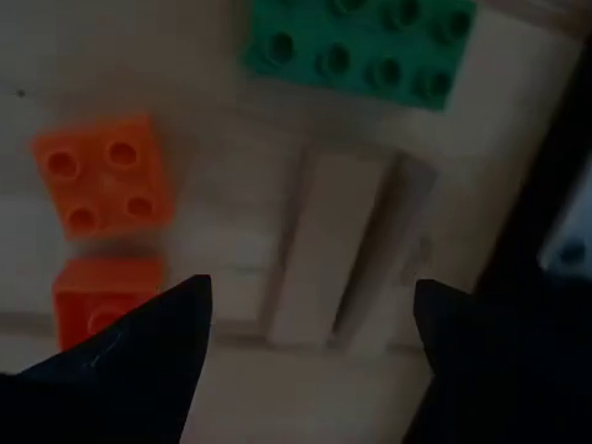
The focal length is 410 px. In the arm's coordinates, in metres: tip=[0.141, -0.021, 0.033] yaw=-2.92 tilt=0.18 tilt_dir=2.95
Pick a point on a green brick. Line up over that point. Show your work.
Green brick: pixel (357, 39)
Going straight down, the gripper lands at: (290, 224)
Gap right in the picture ≈ 0.017 m
Gap up in the picture ≈ 0.062 m
Picture right, in the arm's axes = (cos(yaw), sin(yaw)) = (cos(-2.92), sin(-2.92)) = (-0.976, -0.220)
Picture up, in the arm's axes = (-sin(yaw), cos(yaw)) = (0.220, -0.976)
Move = gap right * picture right + gap up * picture up = 0.017 * (-0.976, -0.220) + 0.062 * (0.220, -0.976) = (-0.003, -0.064) m
New position = tip + move = (0.141, -0.021) + (-0.003, -0.064) = (0.138, -0.085) m
Length of the move = sqrt((-0.003)^2 + (-0.064)^2) = 0.064 m
Lined up already (within 0.02 m)? 0.064 >= 0.02, so no
